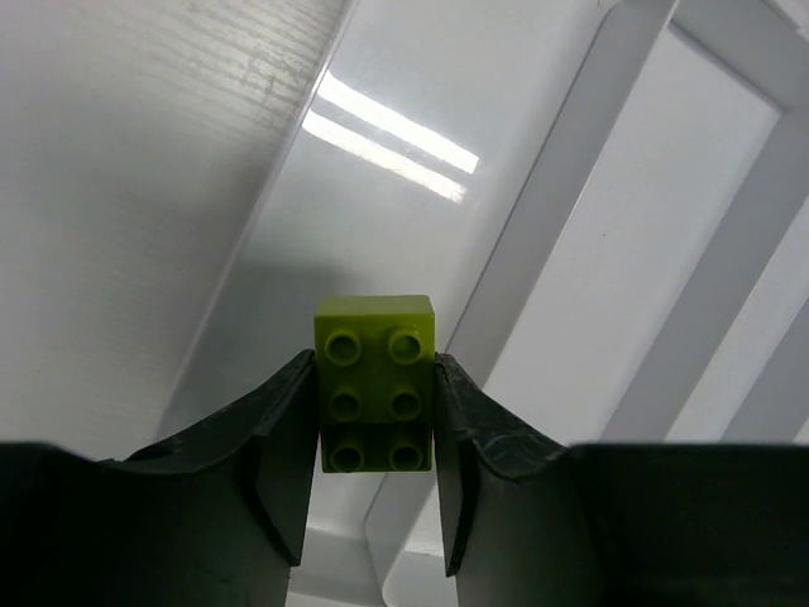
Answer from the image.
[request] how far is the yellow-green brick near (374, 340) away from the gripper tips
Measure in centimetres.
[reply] 2.0 cm
